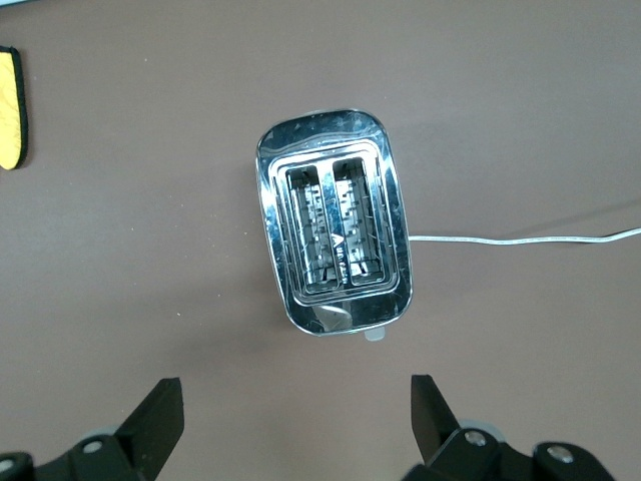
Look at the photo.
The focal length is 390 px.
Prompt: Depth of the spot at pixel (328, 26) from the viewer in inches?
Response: 22.9 inches

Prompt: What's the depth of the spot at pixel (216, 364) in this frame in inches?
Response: 25.0 inches

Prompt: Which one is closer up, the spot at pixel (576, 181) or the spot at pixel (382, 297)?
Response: the spot at pixel (382, 297)

